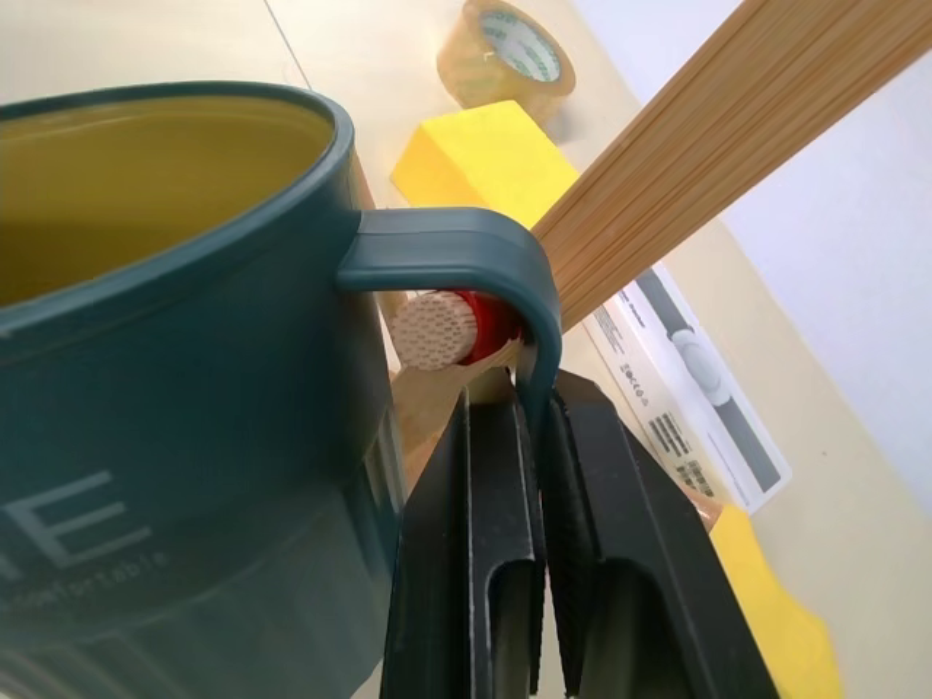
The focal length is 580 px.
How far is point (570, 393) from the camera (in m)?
0.08
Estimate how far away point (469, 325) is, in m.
0.08
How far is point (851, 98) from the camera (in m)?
0.08
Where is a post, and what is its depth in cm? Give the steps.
Position in the image: (698, 162)
Edge pixels: (677, 75), (759, 179)
Size in pixels = √((759 - 677)² + (179 - 75)²) = 132 px
Real size ≈ 2.2 cm
Depth = focal length × real size / size in pixels = 580 × 2.2 / 132 = 9.7 cm
